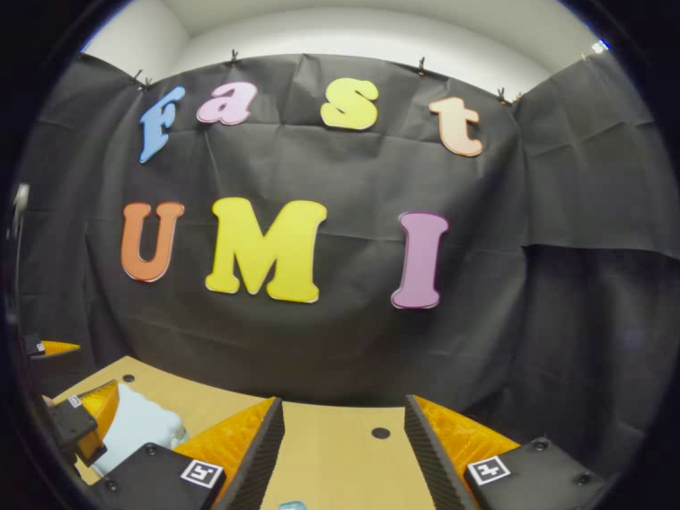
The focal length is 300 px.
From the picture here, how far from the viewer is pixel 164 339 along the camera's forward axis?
81.5cm

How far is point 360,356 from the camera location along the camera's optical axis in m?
0.79

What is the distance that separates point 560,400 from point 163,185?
163.8cm

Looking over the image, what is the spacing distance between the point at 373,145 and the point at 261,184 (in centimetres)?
39.1

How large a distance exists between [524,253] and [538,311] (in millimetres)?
246

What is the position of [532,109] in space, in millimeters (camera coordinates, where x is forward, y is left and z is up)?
(888, -852, 770)

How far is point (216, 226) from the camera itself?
0.84 m

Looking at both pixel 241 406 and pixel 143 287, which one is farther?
pixel 143 287

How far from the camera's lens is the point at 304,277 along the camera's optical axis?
2.613ft

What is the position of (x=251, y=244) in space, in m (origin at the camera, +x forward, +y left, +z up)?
(0.805, 0.260, 0.037)

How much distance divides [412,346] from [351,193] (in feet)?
1.85

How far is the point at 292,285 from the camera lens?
2.599 ft

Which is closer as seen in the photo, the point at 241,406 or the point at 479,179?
the point at 241,406

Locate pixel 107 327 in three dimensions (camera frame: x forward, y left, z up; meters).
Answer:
(0.820, 0.954, -0.307)

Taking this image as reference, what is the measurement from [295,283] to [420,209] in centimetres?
45.3

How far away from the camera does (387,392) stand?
31.24 inches

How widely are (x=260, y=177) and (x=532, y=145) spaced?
1.09 metres

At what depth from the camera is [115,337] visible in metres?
0.84

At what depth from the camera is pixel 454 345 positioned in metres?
0.82

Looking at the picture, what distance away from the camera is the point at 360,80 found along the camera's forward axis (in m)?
0.91
